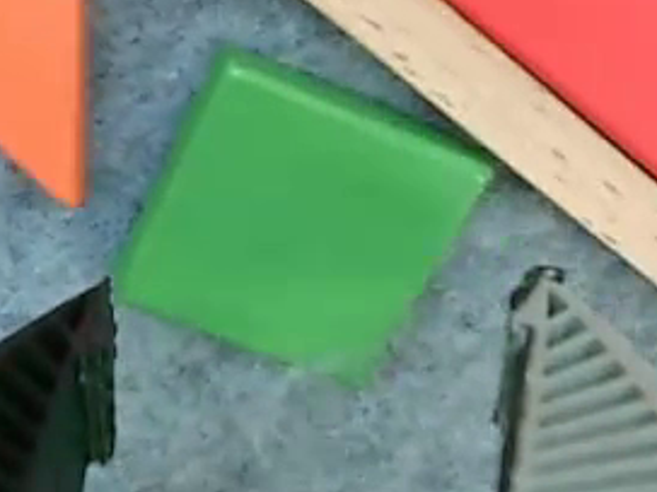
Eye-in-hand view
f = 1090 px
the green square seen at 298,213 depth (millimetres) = 134
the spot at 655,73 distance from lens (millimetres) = 129
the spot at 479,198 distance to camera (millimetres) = 145
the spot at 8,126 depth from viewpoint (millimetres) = 122
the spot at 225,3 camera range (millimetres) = 128
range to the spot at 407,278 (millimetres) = 139
